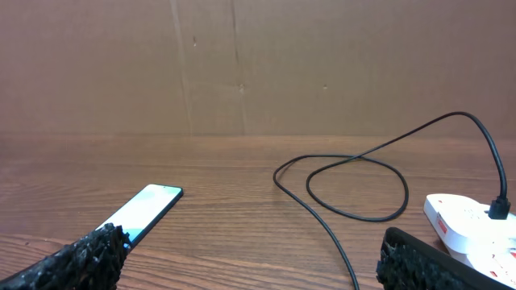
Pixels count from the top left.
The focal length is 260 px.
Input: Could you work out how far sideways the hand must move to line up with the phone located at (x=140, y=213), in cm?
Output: Left 17.6 centimeters
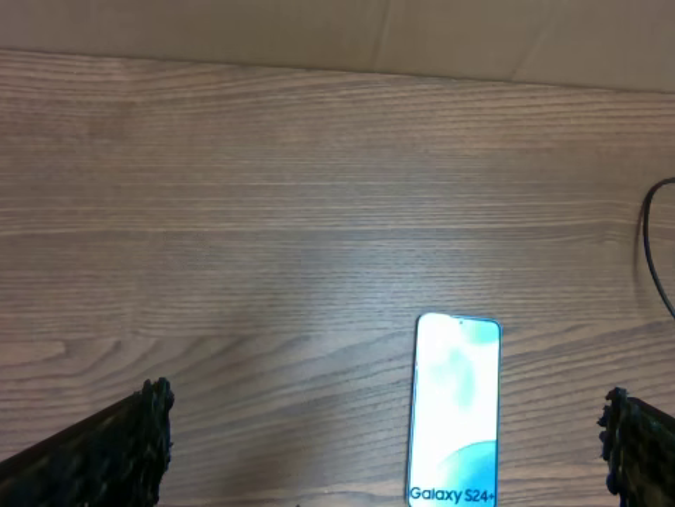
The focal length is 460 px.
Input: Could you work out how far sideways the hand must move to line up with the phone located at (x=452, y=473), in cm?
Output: Right 4.9 centimeters
